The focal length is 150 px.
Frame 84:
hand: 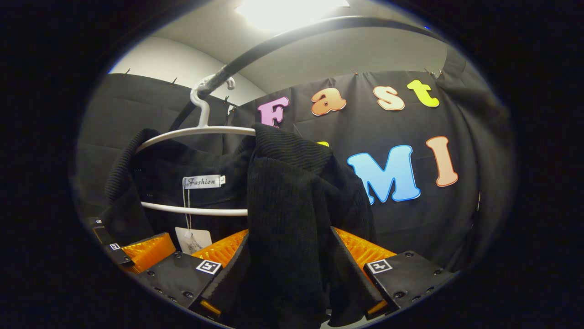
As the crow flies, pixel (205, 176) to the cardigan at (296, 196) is 10.9 cm.
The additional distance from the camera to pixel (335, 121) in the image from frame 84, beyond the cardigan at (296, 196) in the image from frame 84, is 64.8 cm.
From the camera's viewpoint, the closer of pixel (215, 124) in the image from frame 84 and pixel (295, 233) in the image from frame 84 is pixel (295, 233) in the image from frame 84.
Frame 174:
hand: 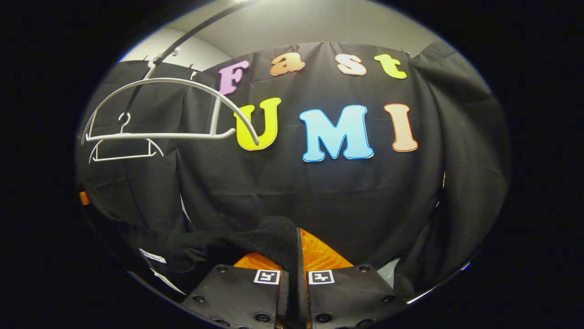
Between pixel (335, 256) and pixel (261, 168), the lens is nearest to pixel (335, 256).
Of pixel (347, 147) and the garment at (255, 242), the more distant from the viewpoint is pixel (347, 147).
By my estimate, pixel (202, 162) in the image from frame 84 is 15.9 cm from the camera.
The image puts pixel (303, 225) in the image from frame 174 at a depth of 67.2 cm.
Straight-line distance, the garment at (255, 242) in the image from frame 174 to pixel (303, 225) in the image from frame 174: 63.2 cm.
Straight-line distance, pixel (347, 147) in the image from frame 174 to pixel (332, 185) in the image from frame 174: 21.1 cm.
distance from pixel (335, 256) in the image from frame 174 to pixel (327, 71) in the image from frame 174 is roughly 90.3 cm
